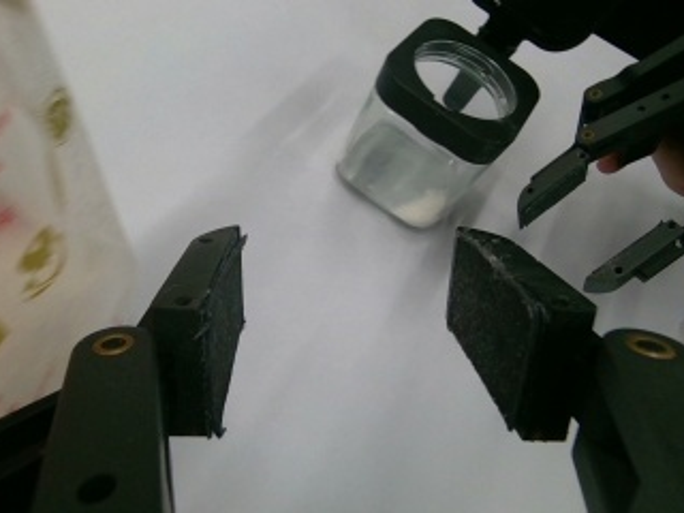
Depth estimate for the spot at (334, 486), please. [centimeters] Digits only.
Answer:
20.7
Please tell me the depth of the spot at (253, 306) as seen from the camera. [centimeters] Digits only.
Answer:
23.3
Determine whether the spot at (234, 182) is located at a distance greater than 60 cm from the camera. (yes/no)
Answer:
no
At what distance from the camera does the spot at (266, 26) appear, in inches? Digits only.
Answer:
13.1
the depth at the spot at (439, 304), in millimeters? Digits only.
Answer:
271
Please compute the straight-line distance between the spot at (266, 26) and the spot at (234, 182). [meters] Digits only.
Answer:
0.143
